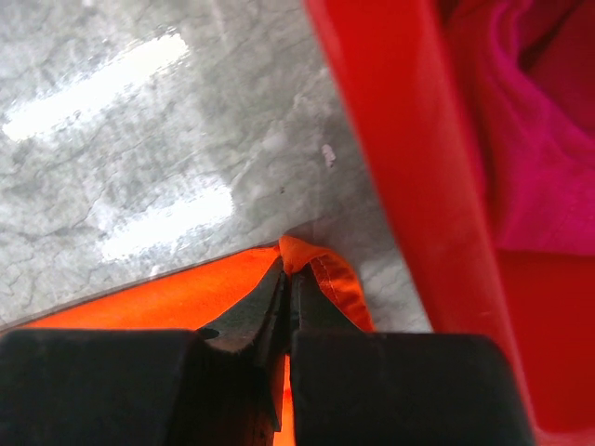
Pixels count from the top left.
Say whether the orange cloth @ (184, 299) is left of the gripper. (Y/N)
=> Y.
